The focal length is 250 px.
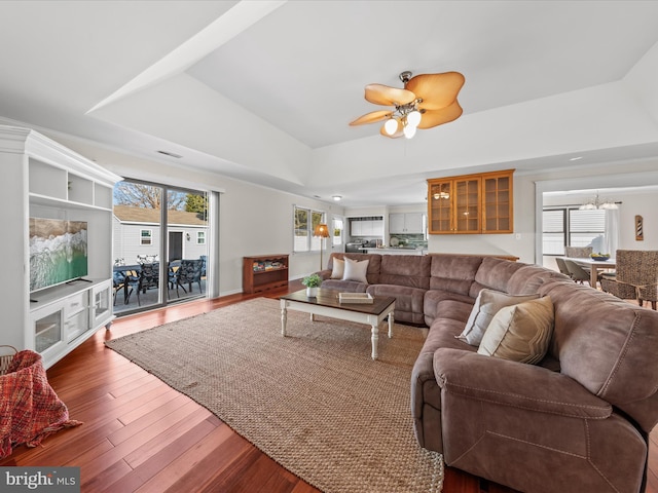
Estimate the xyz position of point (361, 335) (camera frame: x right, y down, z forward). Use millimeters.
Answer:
(388, 1064, 2994)

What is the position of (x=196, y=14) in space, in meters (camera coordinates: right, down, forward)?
(-0.81, -1.43, 1.54)

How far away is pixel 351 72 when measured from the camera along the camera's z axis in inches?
110

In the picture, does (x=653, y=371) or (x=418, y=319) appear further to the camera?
(x=418, y=319)

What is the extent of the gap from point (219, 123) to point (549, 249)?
9.23 meters

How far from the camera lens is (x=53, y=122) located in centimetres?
270

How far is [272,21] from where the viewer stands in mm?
2125

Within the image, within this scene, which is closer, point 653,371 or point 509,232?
point 653,371

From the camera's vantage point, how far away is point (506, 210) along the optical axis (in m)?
4.32

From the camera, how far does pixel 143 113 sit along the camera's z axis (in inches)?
109

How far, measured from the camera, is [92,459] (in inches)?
52.0

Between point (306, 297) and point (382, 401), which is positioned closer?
point (382, 401)

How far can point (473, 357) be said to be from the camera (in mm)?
1286

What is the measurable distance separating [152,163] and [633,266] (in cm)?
730

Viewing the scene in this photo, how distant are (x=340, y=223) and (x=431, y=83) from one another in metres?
7.21

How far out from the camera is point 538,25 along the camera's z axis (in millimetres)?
2168

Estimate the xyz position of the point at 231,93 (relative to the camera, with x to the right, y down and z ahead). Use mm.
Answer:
(-1289, -2026, 3320)

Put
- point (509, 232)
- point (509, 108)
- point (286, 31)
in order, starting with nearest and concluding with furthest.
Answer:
1. point (286, 31)
2. point (509, 108)
3. point (509, 232)

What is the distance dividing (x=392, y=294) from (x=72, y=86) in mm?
3933

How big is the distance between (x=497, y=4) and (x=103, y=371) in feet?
14.6

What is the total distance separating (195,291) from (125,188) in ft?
7.04

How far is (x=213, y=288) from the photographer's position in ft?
15.6

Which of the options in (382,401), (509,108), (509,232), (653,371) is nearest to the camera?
(653,371)
